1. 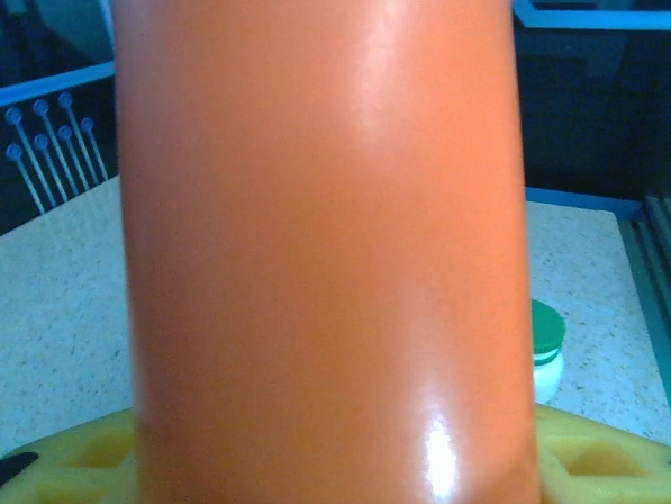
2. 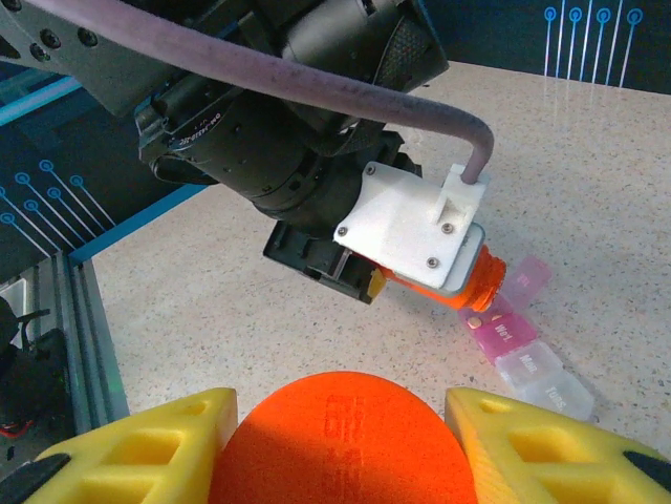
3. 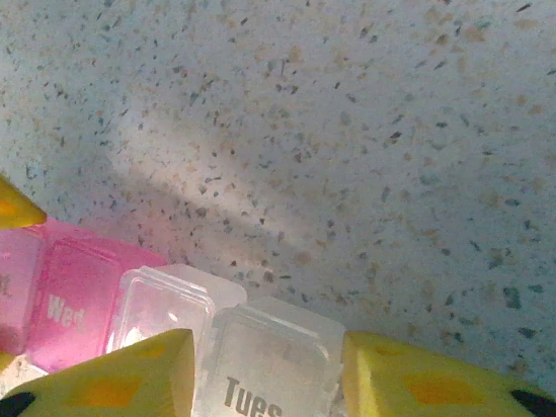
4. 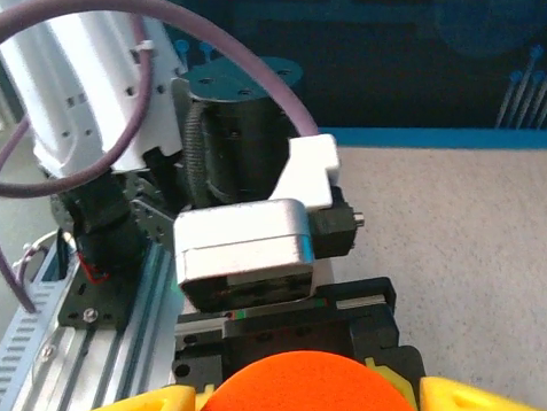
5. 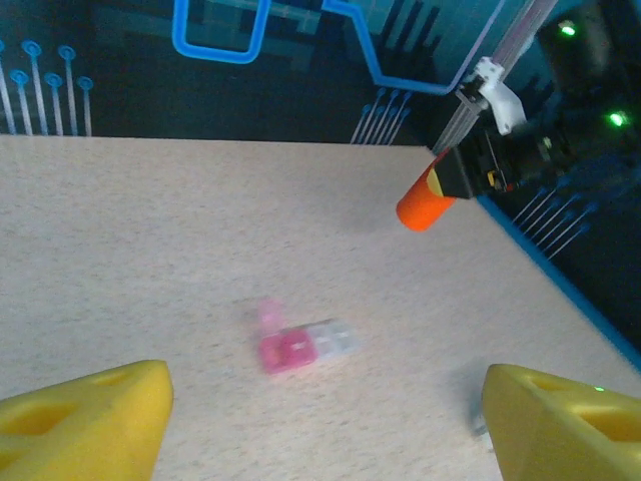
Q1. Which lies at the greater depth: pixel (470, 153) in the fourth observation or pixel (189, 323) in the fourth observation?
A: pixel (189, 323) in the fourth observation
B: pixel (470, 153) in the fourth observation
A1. B: pixel (470, 153) in the fourth observation

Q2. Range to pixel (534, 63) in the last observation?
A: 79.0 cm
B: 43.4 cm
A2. A: 79.0 cm

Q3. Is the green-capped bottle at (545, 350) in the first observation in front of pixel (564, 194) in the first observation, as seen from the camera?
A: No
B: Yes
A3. B: Yes

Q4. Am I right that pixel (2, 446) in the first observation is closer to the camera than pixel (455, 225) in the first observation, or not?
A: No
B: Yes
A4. A: No

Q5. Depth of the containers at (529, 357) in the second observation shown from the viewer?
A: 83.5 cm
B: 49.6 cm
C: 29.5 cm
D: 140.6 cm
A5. C: 29.5 cm

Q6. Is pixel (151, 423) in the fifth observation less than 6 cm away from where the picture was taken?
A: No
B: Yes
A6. A: No

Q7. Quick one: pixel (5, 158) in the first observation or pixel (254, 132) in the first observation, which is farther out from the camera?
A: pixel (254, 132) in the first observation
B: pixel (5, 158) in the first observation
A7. B: pixel (5, 158) in the first observation

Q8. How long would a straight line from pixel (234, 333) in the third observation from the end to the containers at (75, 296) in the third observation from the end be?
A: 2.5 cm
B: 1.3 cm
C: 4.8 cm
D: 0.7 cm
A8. C: 4.8 cm

